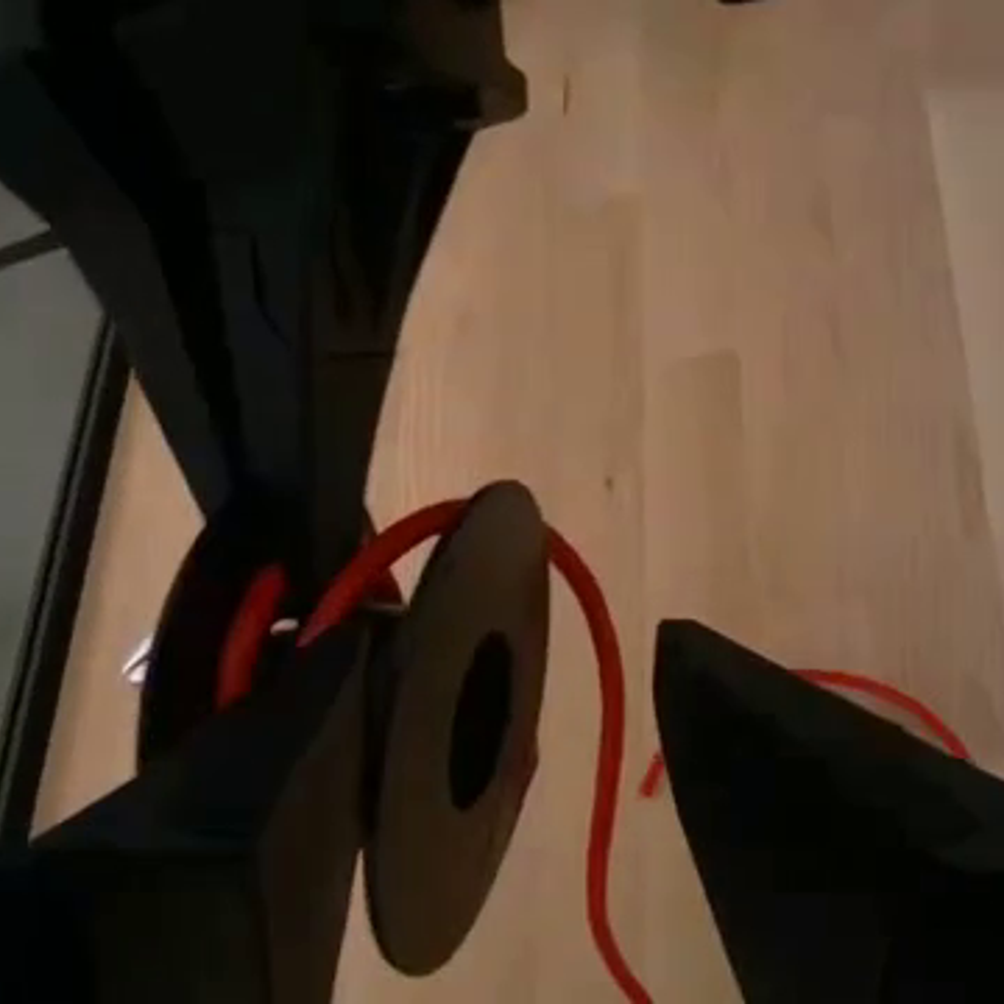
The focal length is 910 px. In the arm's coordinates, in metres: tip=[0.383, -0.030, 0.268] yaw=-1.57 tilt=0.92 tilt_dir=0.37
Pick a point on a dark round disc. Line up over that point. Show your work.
Dark round disc: pixel (453, 720)
Going straight down, the gripper lands at: (784, 875)
Offset right in the picture ≈ -0.013 m
Offset up in the picture ≈ -0.002 m
Picture right, in the arm's axes = (cos(yaw), sin(yaw)) = (cos(-1.57), sin(-1.57)) = (0.001, -1.000)
Picture up, in the arm's axes = (-sin(yaw), cos(yaw)) = (1.000, 0.001)
Move = offset right · picture right + offset up · picture up = -0.013 · (0.001, -1.000) + (-0.002) · (1.000, 0.001) = (-0.002, 0.013) m
Goal = tip + move = (0.383, -0.030) + (-0.002, 0.013) = (0.381, -0.017) m
Distance to move = √((-0.002)² + 0.013²) = 0.013 m
Lined up before moving (within 0.02 m)? 0.013 < 0.02, so yes
